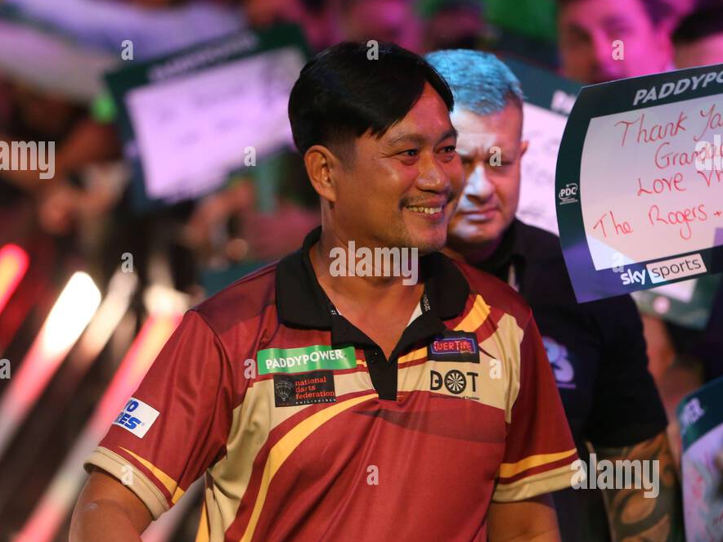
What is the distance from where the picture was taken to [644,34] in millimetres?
5031

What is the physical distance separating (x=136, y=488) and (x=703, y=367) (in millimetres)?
2009

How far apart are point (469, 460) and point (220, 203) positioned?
3.56 m

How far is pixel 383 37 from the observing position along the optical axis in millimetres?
6059

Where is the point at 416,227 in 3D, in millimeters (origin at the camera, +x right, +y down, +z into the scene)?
(114, -90, 2834)

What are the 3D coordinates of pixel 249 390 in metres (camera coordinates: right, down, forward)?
(-0.22, 0.24, 2.73)

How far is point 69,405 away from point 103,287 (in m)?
0.68

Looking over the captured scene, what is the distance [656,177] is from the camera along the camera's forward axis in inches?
132

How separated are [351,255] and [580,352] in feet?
2.64

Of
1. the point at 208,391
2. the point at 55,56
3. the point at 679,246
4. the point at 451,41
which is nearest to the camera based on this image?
the point at 208,391

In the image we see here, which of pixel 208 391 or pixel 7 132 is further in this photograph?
pixel 7 132

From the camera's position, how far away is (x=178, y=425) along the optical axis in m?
2.67

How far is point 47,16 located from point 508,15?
205cm

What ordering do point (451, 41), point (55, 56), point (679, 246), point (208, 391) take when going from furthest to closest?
point (55, 56) → point (451, 41) → point (679, 246) → point (208, 391)

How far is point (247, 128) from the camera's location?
16.3 ft

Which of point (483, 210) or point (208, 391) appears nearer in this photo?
point (208, 391)

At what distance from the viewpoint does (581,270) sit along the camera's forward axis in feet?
10.9

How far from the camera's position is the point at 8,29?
6441mm

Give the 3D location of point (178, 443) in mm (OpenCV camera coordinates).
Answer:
(-357, 337, 2662)

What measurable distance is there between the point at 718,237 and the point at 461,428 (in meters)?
0.99

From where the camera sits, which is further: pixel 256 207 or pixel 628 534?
pixel 256 207

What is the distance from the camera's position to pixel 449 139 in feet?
9.42

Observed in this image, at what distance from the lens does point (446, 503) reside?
2704 mm
